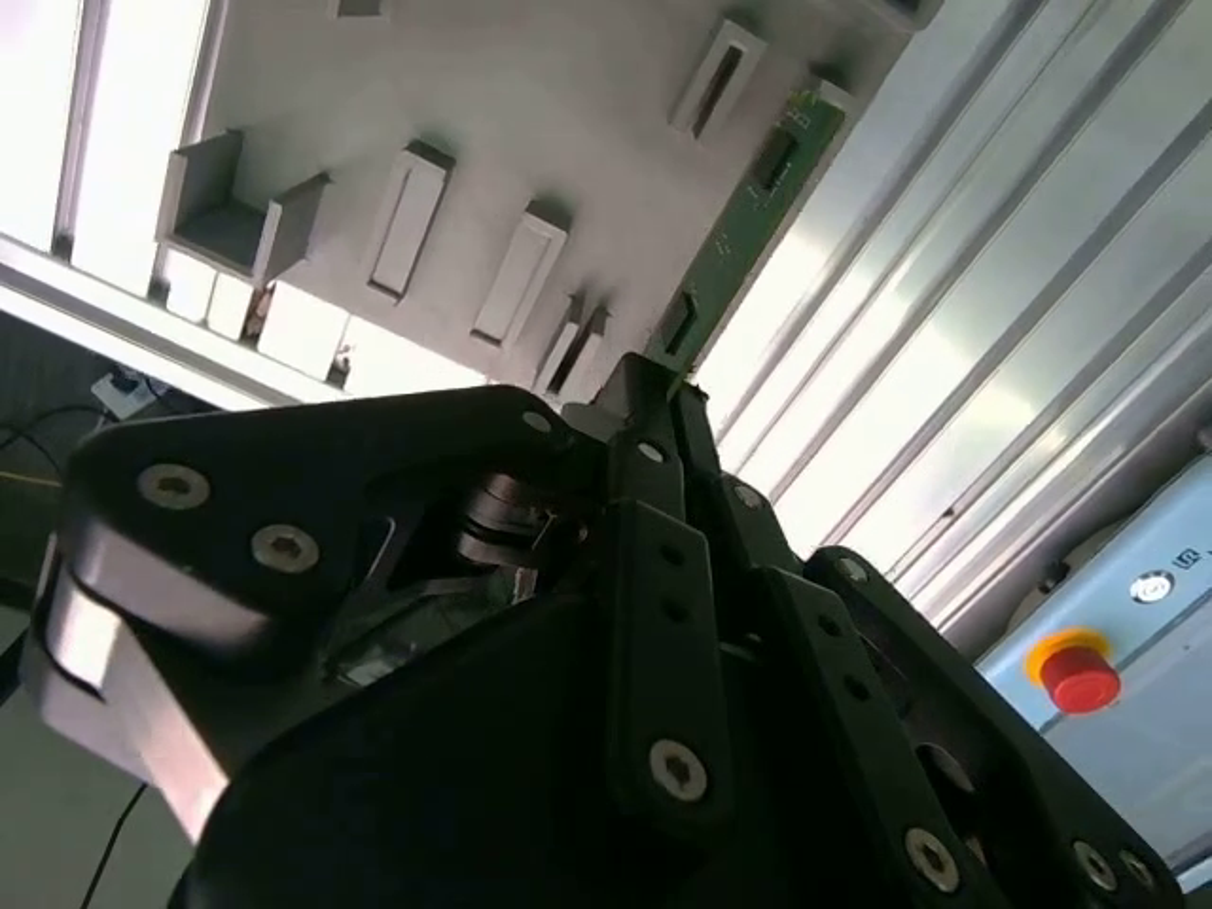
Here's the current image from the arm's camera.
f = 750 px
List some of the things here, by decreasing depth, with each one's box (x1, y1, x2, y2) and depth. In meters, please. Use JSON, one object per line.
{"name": "light blue control box", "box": [979, 456, 1212, 890], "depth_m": 0.380}
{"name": "red emergency stop button", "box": [1040, 646, 1121, 714], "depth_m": 0.320}

